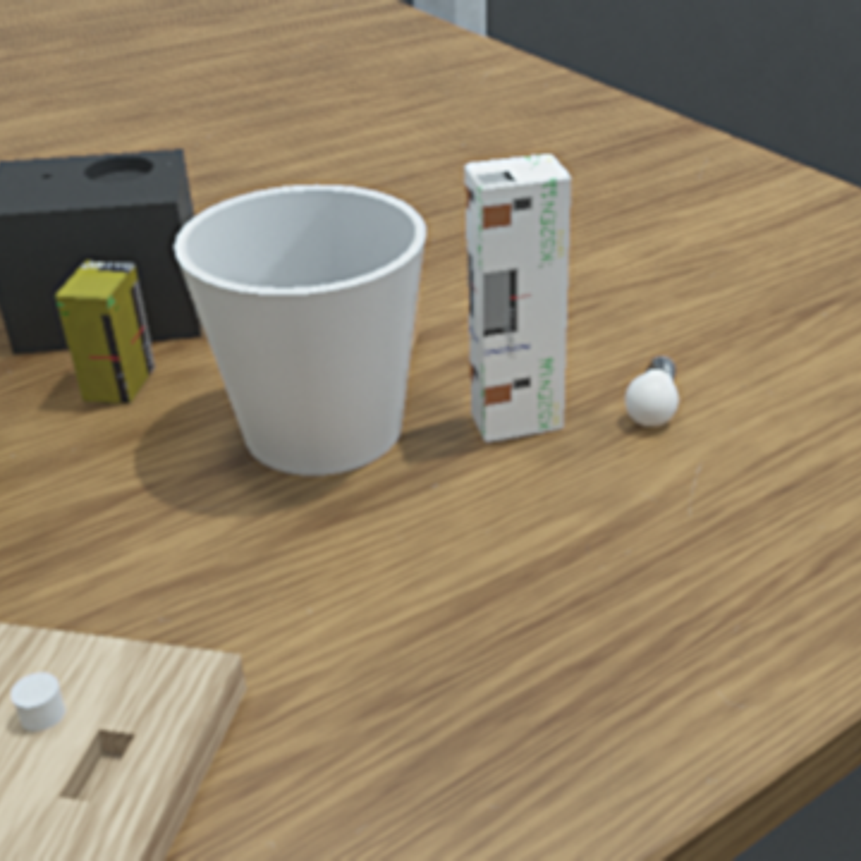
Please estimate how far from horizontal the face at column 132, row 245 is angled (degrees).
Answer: 90
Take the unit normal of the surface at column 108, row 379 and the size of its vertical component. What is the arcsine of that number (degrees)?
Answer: 0
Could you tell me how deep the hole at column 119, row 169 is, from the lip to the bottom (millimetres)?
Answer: 7
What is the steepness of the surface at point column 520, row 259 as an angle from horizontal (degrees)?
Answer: 90
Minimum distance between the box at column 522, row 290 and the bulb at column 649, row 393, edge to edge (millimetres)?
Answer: 25
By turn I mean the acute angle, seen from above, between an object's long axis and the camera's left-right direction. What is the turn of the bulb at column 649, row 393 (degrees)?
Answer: 71
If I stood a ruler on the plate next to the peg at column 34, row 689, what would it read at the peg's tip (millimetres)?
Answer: 10
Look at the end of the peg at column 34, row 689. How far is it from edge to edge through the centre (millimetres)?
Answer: 12
